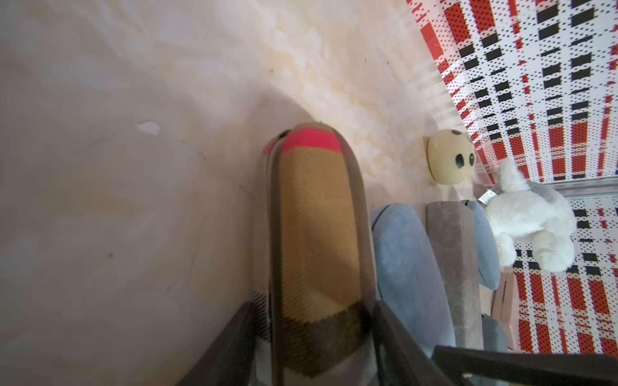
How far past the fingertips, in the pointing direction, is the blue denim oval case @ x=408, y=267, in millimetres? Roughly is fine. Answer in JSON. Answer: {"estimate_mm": 46}
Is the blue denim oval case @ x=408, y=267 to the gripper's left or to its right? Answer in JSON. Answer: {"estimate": "right"}
